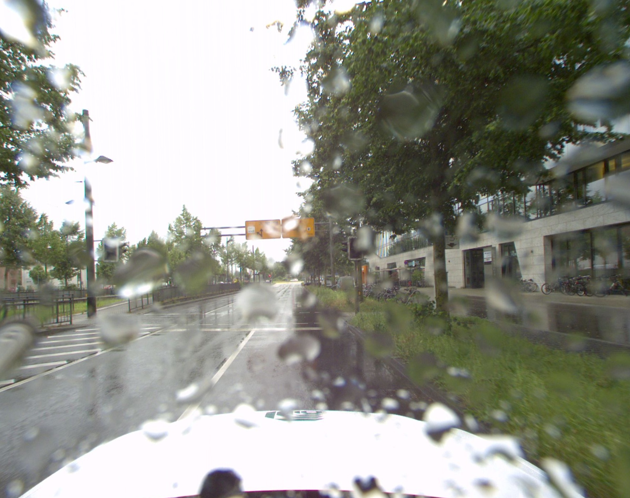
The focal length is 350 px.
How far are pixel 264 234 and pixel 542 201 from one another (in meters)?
21.0

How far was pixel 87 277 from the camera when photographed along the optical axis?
13.8 meters

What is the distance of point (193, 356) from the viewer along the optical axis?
6774mm

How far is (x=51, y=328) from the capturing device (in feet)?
31.6

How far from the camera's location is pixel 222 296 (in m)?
33.1

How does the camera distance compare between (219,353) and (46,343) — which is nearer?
(219,353)

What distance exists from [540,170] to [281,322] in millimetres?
8389

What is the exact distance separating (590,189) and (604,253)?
3.66 meters

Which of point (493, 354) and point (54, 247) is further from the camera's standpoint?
point (54, 247)

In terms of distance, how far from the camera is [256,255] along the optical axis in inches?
2982

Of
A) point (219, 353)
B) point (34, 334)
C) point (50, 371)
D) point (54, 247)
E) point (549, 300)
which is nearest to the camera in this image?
point (50, 371)

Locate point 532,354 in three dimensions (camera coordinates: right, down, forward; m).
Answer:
(3.42, 1.68, 5.70)

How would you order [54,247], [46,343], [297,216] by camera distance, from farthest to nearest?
[297,216]
[54,247]
[46,343]

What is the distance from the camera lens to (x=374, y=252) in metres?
72.6

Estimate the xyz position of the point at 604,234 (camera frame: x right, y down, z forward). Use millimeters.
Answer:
(15778, -699, 20584)

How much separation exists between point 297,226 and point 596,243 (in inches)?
823

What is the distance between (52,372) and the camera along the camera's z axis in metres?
5.44

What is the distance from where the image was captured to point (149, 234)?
248 feet

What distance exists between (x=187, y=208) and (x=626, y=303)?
26.2m

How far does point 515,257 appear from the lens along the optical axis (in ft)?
93.3

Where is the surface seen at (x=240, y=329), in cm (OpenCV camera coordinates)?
(-237, 248, 1054)

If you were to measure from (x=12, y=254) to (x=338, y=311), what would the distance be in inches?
1513

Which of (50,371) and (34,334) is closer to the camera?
(50,371)
